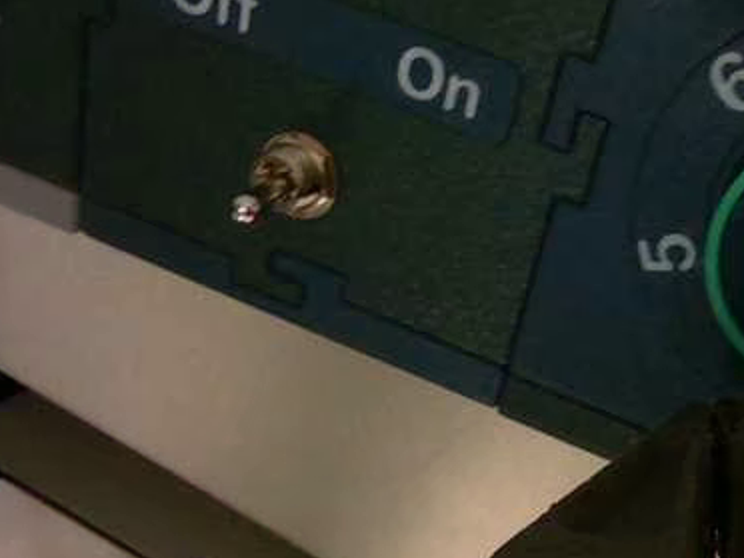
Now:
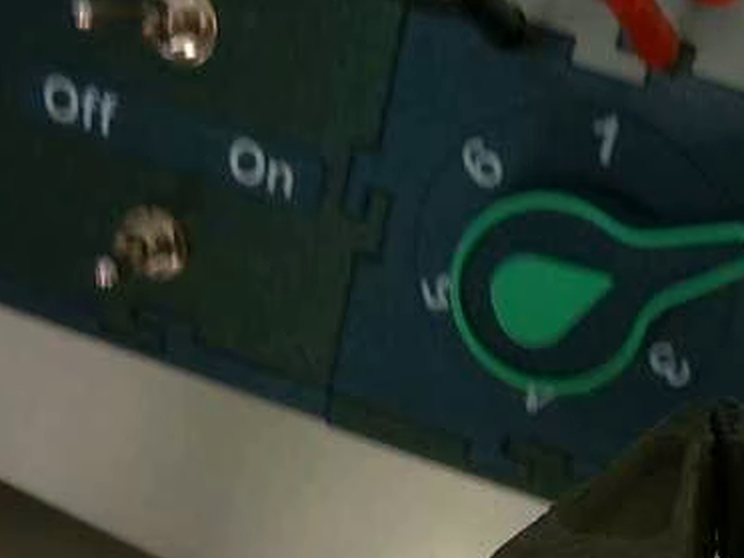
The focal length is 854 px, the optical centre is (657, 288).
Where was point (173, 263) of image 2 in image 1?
[320, 202]
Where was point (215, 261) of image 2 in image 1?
[372, 201]
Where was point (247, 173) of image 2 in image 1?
[419, 86]
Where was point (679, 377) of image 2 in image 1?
out of view
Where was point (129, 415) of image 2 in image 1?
[241, 372]
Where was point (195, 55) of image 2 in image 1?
out of view
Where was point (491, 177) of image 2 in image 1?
out of view
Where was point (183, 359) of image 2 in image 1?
[325, 320]
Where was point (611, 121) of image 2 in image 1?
out of view
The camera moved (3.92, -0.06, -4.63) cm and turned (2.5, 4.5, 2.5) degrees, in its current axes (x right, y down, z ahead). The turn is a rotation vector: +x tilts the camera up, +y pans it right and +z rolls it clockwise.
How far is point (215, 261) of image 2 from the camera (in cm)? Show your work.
Match in image 1: (372, 201)
Lens distortion: small
With the camera's turn undone = (372, 201) rotated by (-2.5, -4.5, -2.5) degrees = (294, 251)
Shift in x = 294 - 215 = 79 px
Pixels from centre = 294 - 657 = -363 px
Depth = (focal length · move right - pixels from centre · move ahead) / shift = (854 · 3.92 - (-363) · (-4.63)) / 79 = (3347.68 - 1680.69) / 79 = 1666.99 / 79 = 21.1 cm
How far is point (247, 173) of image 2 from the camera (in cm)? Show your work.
Match in image 1: (419, 86)
Lens distortion: small
With the camera's turn undone = (419, 86) rotated by (-2.5, -4.5, -2.5) degrees = (340, 132)
Shift in x = 340 - 247 = 93 px
Pixels from centre = 340 - 657 = -317 px
Depth = (focal length · move right - pixels from centre · move ahead) / shift = (854 · 3.92 - (-317) · (-4.63)) / 93 = (3347.68 - 1467.71) / 93 = 1879.97 / 93 = 20.2 cm
